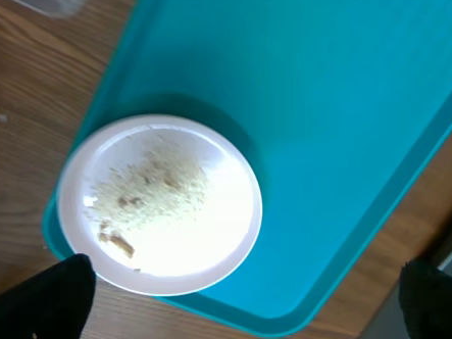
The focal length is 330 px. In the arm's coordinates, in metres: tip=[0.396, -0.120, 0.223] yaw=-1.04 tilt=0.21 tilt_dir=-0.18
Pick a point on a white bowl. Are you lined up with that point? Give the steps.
White bowl: at (197, 257)
Spot straight below the gripper: (215, 121)
Gap right in the picture ≈ -0.020 m
Gap up in the picture ≈ -0.138 m
Picture right, in the arm's axes = (cos(yaw), sin(yaw)) = (cos(-1.04), sin(-1.04)) = (0.506, -0.862)
Picture up, in the arm's axes = (-sin(yaw), cos(yaw)) = (0.862, 0.506)
Move = gap right × picture right + gap up × picture up = -0.020 × (0.506, -0.862) + (-0.138) × (0.862, 0.506) = (-0.129, -0.053) m
Goal = tip + move = (0.396, -0.120) + (-0.129, -0.053) = (0.267, -0.173) m
Length of the move = √((-0.129)² + (-0.053)²) = 0.139 m
Lined up (within 0.02 m)? 0.139 ≥ 0.02, so no
